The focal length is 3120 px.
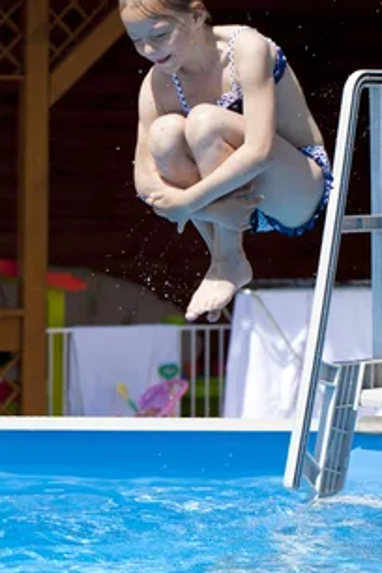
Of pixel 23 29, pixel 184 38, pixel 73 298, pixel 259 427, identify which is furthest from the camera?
pixel 73 298

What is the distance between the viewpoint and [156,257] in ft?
74.5

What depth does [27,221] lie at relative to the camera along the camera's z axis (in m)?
17.5

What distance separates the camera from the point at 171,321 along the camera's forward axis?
63.7 ft

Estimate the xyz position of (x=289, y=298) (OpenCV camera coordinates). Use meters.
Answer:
(0.56, 0.07, 17.86)

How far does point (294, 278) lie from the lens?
78.0ft

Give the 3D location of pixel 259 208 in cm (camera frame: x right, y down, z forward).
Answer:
(24, -27, 1091)

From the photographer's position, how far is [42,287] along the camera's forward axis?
17.6 meters

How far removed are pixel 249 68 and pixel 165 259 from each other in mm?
12441

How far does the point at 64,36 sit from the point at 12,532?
10.6 meters

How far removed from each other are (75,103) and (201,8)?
12.8m

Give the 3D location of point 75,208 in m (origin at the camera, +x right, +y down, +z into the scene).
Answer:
(-0.84, -0.57, 22.89)

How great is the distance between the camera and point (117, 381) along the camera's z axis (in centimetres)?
1789

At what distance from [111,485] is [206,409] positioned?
428 cm

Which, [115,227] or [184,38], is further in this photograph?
[115,227]

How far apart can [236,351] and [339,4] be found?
639 centimetres

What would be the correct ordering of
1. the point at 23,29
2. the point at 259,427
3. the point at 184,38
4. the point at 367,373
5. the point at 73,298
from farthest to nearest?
the point at 73,298 > the point at 23,29 > the point at 259,427 > the point at 367,373 > the point at 184,38

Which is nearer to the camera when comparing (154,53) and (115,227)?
(154,53)

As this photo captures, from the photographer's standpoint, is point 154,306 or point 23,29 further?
point 154,306

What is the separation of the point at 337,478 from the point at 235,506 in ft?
2.21

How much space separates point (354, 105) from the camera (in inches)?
468

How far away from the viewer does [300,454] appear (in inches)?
482

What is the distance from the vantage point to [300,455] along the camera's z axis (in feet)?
40.2
